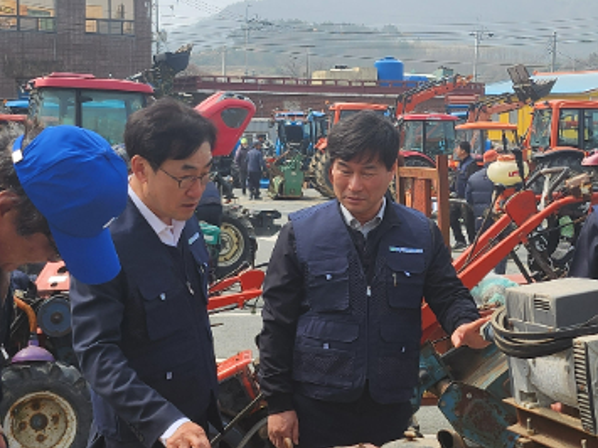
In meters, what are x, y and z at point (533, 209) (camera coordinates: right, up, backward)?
(1.51, 0.09, -6.06)

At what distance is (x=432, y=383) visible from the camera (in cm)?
460

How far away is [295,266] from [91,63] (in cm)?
3651

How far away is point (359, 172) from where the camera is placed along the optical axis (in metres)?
3.02

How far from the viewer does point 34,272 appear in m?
7.68

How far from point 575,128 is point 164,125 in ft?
51.9

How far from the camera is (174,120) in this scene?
9.11ft

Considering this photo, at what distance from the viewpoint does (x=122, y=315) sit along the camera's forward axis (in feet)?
8.85

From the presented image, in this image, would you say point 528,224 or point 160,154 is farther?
point 528,224

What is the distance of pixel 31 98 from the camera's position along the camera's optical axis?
1335cm

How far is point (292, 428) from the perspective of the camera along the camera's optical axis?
2995 millimetres

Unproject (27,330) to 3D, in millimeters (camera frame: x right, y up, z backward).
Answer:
(-1612, -635, -5652)

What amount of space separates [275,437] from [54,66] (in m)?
36.4

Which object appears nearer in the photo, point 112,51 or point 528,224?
point 528,224

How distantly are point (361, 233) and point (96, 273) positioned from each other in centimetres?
121

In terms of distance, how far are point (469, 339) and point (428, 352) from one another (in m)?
1.63

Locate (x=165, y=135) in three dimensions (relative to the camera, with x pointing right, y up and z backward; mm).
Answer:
(-391, 260, -2771)

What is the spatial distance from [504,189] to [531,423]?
762cm

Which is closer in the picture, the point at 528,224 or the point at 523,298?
the point at 523,298

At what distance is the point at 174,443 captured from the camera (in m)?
2.49

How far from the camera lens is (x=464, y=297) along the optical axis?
10.4ft

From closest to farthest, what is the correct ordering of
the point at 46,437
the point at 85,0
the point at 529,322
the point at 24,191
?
the point at 24,191, the point at 529,322, the point at 46,437, the point at 85,0

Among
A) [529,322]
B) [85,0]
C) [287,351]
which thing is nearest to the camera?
[529,322]
